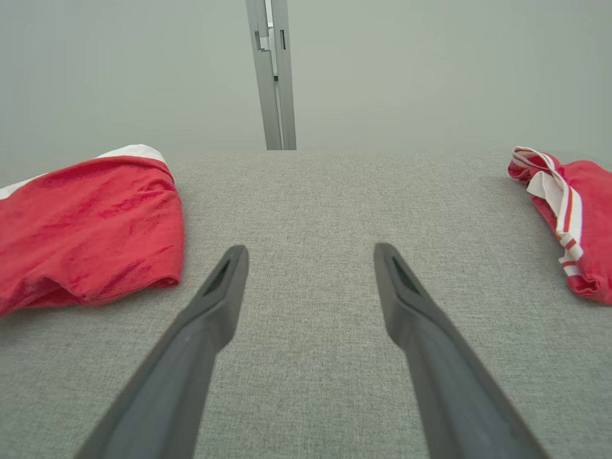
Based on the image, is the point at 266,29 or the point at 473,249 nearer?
the point at 473,249

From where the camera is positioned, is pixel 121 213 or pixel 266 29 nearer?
pixel 121 213

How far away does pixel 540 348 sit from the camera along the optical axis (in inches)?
7.45

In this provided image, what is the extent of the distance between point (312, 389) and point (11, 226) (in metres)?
0.273

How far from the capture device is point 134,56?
2.275ft

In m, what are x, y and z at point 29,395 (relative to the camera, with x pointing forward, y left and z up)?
(0.181, 0.169, -0.101)

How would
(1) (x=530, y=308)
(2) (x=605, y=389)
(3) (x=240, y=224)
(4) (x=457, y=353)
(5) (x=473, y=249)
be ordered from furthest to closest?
1. (3) (x=240, y=224)
2. (5) (x=473, y=249)
3. (1) (x=530, y=308)
4. (2) (x=605, y=389)
5. (4) (x=457, y=353)

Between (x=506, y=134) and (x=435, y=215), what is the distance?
0.553 metres

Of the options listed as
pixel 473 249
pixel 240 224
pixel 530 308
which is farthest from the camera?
pixel 240 224

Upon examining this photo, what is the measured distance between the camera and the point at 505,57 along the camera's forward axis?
61.4cm

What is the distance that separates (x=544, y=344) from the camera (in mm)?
190

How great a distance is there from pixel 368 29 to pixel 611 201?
1.740 feet

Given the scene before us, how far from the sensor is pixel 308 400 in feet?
0.567

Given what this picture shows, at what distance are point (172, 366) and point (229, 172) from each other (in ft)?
1.160

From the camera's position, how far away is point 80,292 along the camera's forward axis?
203 mm

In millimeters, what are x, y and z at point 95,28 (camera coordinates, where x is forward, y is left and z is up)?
(665, 466, 445)

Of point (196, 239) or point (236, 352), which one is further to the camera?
point (196, 239)

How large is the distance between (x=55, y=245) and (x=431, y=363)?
0.276m

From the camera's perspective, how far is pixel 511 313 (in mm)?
208

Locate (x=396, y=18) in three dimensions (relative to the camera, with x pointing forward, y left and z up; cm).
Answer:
(59.8, -17.3, 40.3)

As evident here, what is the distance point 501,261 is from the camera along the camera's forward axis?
244 millimetres

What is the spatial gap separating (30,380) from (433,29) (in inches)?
29.90

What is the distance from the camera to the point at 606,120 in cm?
65.2
